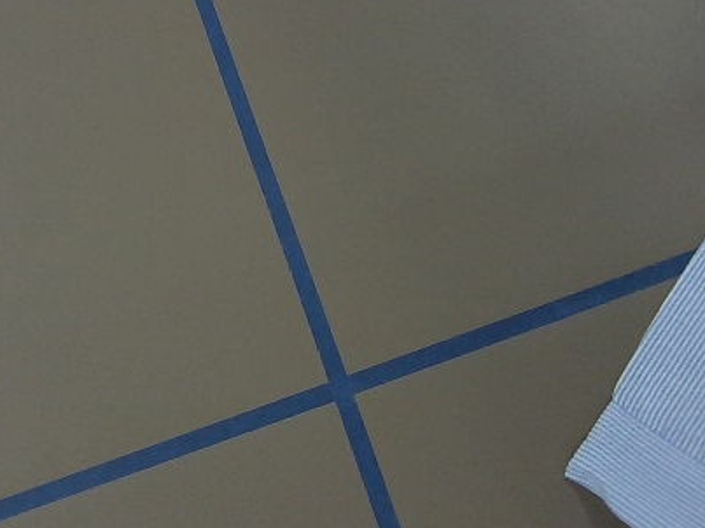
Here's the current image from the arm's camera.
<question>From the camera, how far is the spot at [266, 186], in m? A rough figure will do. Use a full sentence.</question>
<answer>The camera is separated from the spot at [266, 186] by 0.45 meters.</answer>
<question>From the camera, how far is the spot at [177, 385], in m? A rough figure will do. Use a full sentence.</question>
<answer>The camera is separated from the spot at [177, 385] by 0.43 meters.</answer>
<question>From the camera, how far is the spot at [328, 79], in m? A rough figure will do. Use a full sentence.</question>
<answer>The camera is separated from the spot at [328, 79] by 0.46 meters.</answer>
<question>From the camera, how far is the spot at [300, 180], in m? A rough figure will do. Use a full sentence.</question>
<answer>The camera is separated from the spot at [300, 180] by 0.45 meters.</answer>
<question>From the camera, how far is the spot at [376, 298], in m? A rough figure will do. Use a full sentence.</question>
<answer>The camera is separated from the spot at [376, 298] by 0.43 meters.</answer>
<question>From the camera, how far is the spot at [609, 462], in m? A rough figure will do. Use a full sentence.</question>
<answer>The camera is separated from the spot at [609, 462] by 0.41 meters.</answer>
